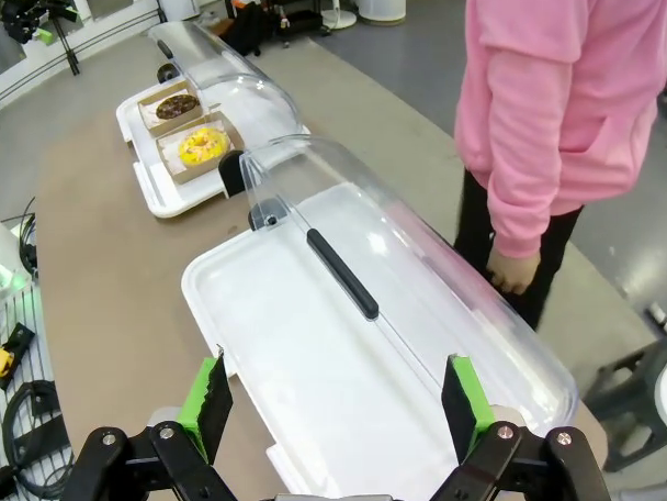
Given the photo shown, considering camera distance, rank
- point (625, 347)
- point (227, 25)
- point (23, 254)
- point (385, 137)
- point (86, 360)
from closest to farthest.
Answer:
point (86, 360)
point (23, 254)
point (625, 347)
point (385, 137)
point (227, 25)

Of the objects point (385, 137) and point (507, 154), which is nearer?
point (507, 154)

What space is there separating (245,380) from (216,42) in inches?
23.38

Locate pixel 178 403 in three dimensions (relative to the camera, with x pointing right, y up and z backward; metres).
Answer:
(-0.195, -0.192, -0.447)

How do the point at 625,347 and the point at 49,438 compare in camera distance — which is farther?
the point at 625,347

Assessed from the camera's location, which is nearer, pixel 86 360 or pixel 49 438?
pixel 86 360

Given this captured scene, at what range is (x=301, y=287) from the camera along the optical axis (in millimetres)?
527

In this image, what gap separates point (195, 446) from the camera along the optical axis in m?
0.091

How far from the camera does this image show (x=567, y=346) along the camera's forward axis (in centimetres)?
134.1

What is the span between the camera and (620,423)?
1116mm

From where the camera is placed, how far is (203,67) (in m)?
0.549

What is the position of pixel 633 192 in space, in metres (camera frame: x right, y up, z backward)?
(1.726, 0.338, -1.807)

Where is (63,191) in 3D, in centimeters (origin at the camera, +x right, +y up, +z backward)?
(-56.2, 12.5, -68.7)

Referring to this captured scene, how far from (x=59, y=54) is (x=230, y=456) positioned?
14.242 ft

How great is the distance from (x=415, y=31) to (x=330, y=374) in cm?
317.4

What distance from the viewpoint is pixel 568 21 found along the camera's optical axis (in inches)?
12.23

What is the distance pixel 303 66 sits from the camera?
8.445 ft

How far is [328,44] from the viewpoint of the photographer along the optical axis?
2758 millimetres

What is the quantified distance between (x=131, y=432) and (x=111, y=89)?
123.75 inches

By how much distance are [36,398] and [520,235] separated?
0.868 m

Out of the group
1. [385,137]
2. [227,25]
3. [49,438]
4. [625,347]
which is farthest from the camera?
[227,25]

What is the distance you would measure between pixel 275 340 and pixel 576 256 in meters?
1.611

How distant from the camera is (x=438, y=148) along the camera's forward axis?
6.585 ft
